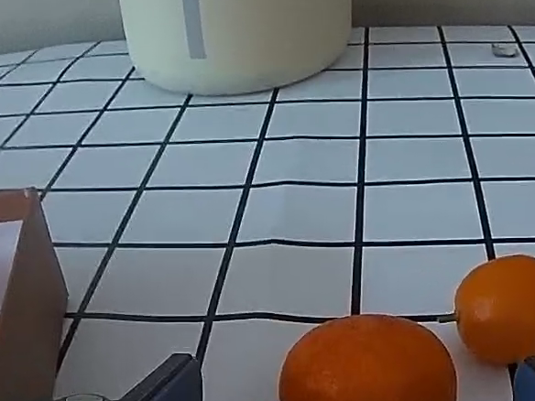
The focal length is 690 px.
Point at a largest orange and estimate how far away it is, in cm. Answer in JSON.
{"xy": [366, 386], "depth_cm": 15.1}
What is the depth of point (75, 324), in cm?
21.7
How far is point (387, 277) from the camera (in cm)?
23.5
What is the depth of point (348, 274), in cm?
23.7
